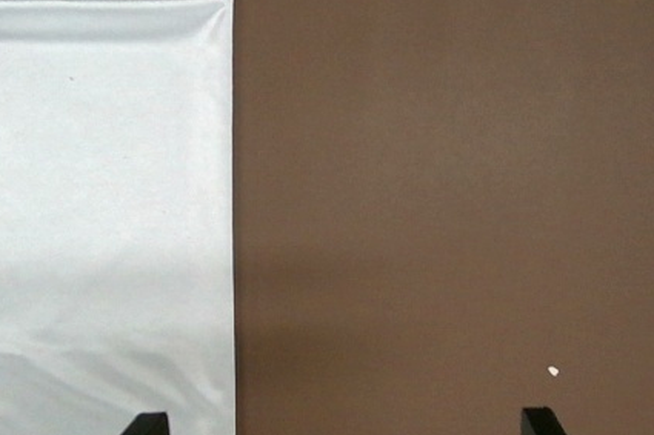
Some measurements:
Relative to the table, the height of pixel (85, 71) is 0cm.
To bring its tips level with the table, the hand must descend 40cm.
